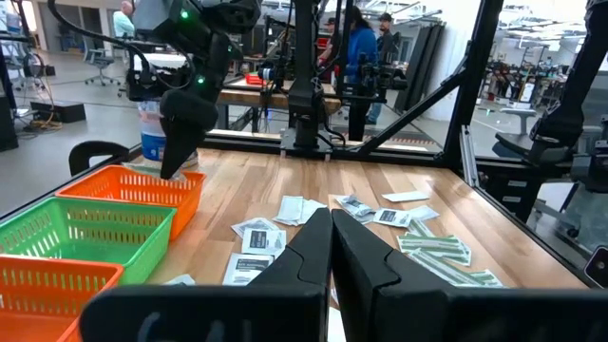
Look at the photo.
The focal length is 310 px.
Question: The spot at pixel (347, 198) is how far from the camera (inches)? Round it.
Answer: That's 22 inches.

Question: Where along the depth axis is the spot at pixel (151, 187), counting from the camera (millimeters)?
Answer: About 470 millimeters.

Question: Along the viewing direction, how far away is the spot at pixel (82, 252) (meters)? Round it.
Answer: It's roughly 0.36 meters from the lens.

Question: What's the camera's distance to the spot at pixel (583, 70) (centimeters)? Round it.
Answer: Approximately 67 centimeters.

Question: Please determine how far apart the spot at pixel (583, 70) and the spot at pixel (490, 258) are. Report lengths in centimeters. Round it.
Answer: The distance is about 57 centimeters.

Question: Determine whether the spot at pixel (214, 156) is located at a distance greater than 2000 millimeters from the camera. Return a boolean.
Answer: false

